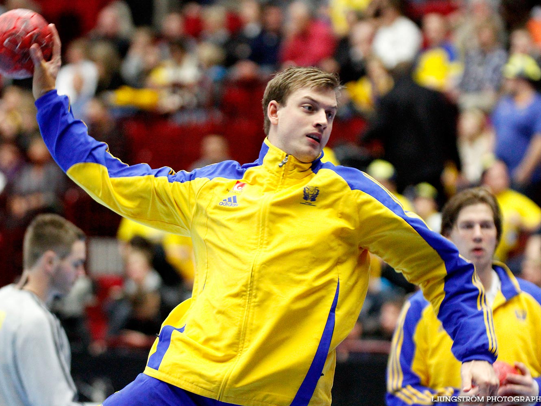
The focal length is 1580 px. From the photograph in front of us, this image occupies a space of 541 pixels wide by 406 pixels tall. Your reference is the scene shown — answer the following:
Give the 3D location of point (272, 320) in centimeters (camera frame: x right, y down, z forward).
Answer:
(1, 49, 658)

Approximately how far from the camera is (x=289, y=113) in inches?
282

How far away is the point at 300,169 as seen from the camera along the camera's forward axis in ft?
23.4

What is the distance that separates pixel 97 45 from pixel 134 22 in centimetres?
715

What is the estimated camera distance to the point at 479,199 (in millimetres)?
8967

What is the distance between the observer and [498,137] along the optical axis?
18.7m

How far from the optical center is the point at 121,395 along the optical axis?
6724mm

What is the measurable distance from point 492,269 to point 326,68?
42.4 ft

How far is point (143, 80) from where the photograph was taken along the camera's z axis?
26.7m

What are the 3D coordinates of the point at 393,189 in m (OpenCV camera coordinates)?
(1.38, -0.15, 17.71)

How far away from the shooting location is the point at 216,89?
24.8m

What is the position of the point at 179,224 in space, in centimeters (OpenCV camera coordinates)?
(-44, 10, 756)

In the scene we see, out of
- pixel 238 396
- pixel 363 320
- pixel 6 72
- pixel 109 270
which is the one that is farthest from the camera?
pixel 109 270

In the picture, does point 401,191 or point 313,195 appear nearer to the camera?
point 313,195

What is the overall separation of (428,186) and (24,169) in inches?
305

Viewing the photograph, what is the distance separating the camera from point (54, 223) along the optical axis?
10205 millimetres

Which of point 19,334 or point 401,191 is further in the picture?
point 401,191

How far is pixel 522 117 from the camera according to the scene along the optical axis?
60.0ft

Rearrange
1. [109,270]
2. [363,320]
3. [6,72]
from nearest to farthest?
[6,72], [363,320], [109,270]

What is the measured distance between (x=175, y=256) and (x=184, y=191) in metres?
12.1

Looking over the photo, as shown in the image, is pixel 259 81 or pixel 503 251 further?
pixel 259 81

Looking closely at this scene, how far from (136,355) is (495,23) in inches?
295

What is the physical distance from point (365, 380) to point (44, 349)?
5147mm
